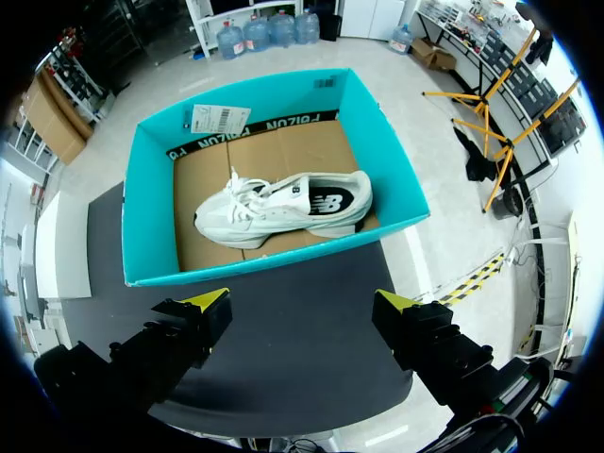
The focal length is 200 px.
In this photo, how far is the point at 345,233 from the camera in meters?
0.33

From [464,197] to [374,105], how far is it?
152.5 cm

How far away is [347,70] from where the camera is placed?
0.883 feet

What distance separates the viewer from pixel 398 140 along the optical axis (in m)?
0.23

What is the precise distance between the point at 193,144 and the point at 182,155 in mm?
45

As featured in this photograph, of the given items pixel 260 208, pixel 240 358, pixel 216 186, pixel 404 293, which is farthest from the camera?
pixel 404 293

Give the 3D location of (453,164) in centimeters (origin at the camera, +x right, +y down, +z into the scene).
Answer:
(125.4, -48.6, 127.7)

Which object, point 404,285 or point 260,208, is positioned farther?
point 404,285

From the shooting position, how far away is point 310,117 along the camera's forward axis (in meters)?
0.39

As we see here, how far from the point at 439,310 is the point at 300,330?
0.30 m

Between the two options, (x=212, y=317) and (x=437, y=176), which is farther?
(x=437, y=176)

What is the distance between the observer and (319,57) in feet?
5.21

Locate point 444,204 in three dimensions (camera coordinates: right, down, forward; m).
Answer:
(1.036, -0.135, 1.197)

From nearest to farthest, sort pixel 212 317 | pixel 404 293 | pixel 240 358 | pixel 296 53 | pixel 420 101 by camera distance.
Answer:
pixel 212 317
pixel 240 358
pixel 404 293
pixel 420 101
pixel 296 53

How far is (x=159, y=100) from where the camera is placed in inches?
58.29

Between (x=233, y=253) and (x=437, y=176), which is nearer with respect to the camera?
(x=233, y=253)

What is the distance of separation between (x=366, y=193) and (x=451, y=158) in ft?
5.42

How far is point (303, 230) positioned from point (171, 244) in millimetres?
254

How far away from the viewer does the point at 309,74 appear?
0.27 meters

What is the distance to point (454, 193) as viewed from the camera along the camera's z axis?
3.990 ft

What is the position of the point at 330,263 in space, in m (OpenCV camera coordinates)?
(0.047, 0.072, 0.343)

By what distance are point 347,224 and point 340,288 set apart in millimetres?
118

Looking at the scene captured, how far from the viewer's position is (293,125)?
1.312 ft
